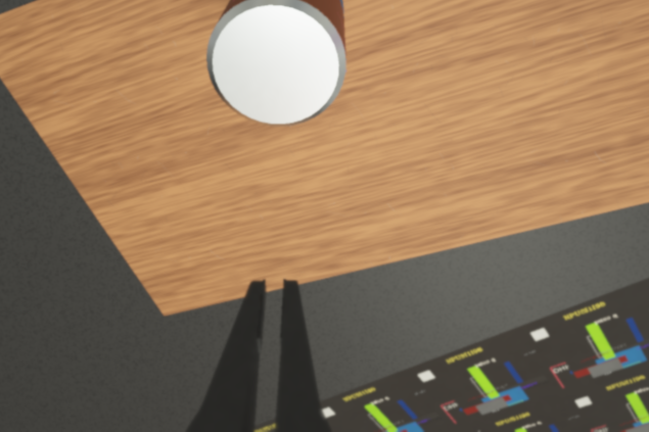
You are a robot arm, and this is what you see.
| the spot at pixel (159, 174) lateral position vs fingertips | left by 11.6 centimetres |
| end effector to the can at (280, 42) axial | 17.5 centimetres |
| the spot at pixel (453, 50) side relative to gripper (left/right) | right |
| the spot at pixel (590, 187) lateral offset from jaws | right by 23.7 centimetres |
